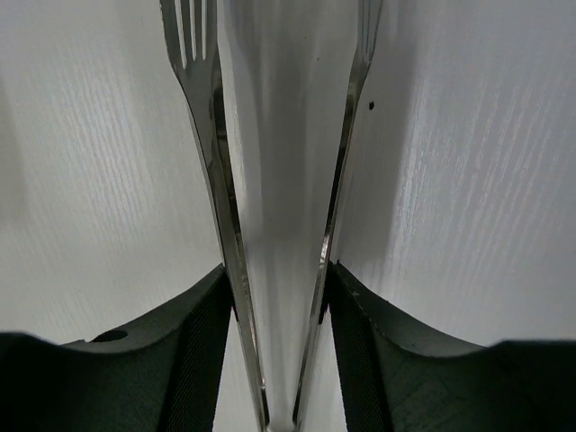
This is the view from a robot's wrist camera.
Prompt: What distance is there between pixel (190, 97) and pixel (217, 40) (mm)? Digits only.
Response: 21

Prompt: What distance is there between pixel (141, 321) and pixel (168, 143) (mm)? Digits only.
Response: 72

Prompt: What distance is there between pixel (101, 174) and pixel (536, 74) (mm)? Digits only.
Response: 157

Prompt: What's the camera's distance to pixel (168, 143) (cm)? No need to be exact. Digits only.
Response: 13

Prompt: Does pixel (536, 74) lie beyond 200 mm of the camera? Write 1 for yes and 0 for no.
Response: 0

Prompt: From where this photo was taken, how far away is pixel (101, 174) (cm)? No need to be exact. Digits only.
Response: 14

